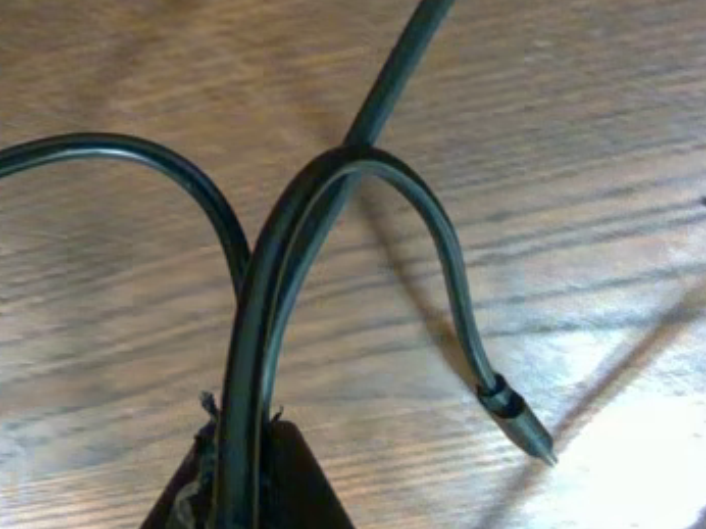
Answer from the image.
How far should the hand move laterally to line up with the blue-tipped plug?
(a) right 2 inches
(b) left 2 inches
(a) right 2 inches
